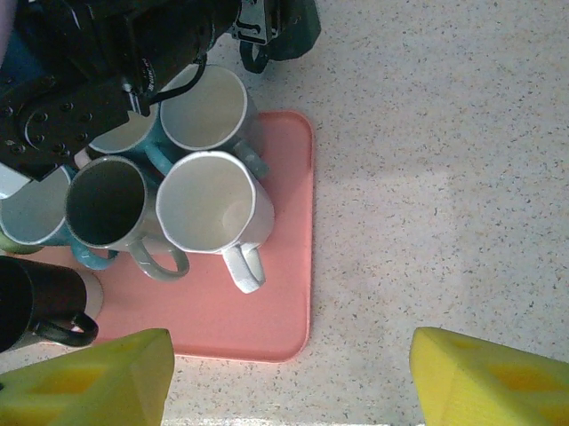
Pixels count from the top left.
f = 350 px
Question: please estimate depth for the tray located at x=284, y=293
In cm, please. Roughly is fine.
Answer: 36 cm, roughly.

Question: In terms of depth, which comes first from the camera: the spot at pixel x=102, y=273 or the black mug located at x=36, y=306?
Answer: That's the black mug located at x=36, y=306.

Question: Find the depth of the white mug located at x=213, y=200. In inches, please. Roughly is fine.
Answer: That's 14 in.

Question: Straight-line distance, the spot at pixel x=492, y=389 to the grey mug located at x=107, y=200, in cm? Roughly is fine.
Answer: Estimated: 34 cm.

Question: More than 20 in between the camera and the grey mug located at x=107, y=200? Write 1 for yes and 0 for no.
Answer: 0

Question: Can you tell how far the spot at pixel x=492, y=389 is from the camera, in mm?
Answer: I'd say 61 mm.

